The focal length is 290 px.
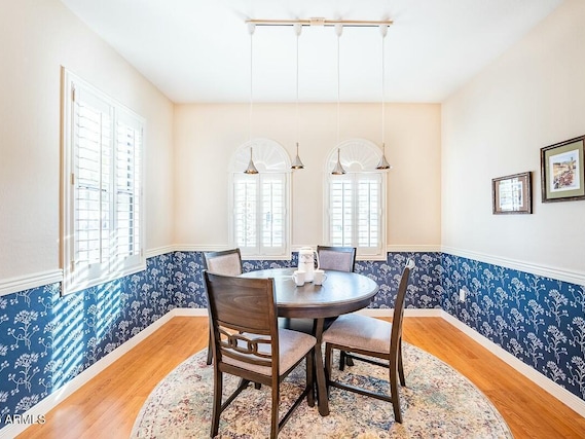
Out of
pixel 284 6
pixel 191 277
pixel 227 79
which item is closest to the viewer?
pixel 284 6

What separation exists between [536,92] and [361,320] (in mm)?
2372

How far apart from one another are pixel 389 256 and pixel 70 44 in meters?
3.88

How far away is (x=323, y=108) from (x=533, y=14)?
227 centimetres

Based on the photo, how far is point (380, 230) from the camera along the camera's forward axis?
389 cm

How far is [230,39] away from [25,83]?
1536mm

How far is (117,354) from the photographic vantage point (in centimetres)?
280

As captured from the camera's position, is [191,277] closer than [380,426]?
No

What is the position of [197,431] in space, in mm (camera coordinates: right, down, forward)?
(-585, 1314, 1830)

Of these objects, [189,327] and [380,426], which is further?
[189,327]

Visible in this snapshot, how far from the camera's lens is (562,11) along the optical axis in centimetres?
210

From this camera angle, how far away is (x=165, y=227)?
3805 millimetres

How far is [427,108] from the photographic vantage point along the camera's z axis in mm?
3920

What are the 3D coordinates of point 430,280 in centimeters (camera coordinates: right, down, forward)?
(185, 81, 388)

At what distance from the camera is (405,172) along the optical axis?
392 cm

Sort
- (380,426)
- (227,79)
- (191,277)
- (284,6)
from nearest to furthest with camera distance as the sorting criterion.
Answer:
(380,426) < (284,6) < (227,79) < (191,277)

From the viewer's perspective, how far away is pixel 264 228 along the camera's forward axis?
3.94 metres

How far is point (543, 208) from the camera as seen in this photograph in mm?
2319

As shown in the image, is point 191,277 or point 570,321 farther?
point 191,277

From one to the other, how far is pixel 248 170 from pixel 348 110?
1955 mm

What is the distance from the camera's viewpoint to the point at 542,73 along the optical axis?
231cm

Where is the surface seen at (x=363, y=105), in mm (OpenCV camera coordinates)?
(967, -1552, 3950)

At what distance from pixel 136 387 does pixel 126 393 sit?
84mm
